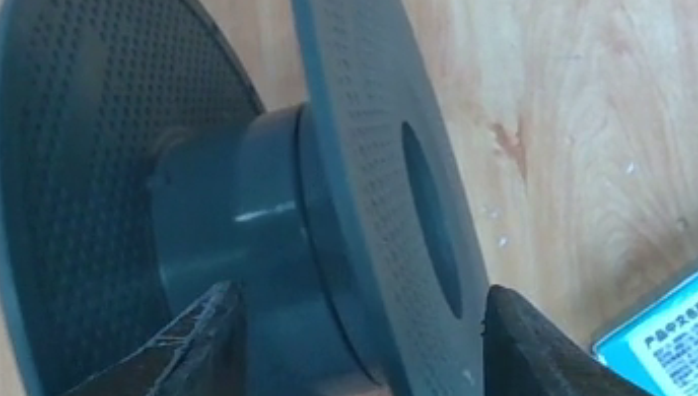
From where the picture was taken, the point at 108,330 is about 17.7 cm away.
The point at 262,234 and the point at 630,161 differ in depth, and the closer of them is the point at 262,234.
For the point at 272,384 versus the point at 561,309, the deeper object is the point at 561,309.
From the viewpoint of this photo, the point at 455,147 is 33.5 cm away.
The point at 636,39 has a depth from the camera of 32.1 cm.
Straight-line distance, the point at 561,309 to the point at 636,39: 10.4 cm.
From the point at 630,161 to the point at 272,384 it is 17.2 cm.
